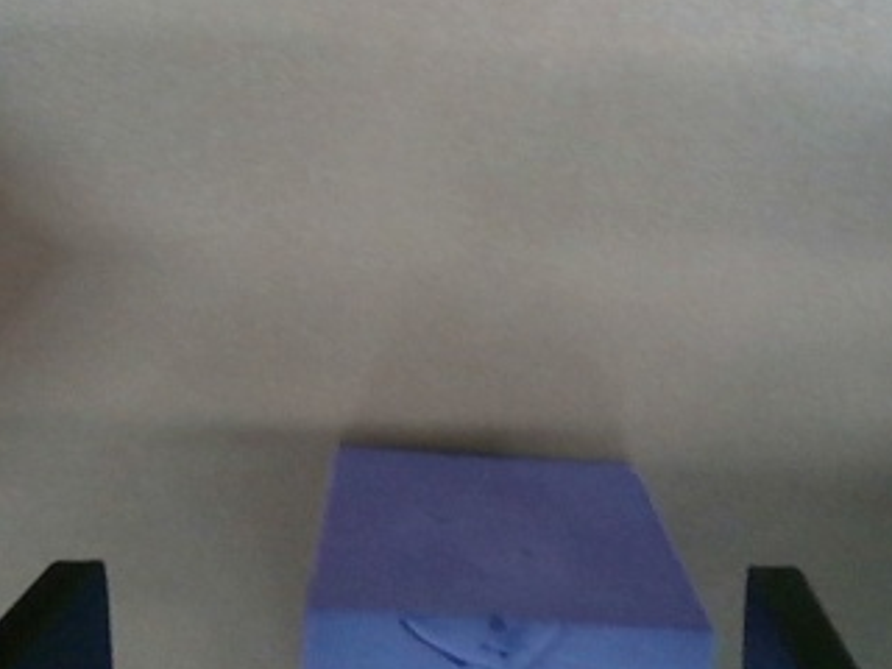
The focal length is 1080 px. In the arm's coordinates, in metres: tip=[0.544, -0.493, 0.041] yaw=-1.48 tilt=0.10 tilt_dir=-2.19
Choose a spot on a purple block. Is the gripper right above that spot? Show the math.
Purple block: at (491, 653)
Going straight down, the gripper lands at: (426, 626)
Gap right in the image ≈ 0.008 m
Gap up in the image ≈ 0.002 m
Image right, in the arm's axes = (cos(yaw), sin(yaw)) = (cos(-1.48), sin(-1.48)) = (0.091, -0.996)
Image up, in the arm's axes = (-sin(yaw), cos(yaw)) = (0.996, 0.091)
Move = gap right × image right + gap up × image up = 0.008 × (0.091, -0.996) + 0.002 × (0.996, 0.091) = (0.003, -0.008) m
New position = tip + move = (0.544, -0.493) + (0.003, -0.008) = (0.547, -0.501) m
Distance to move = √(0.003² + (-0.008)²) = 0.009 m
Lined up (within 0.02 m)? 0.009 < 0.02, so yes
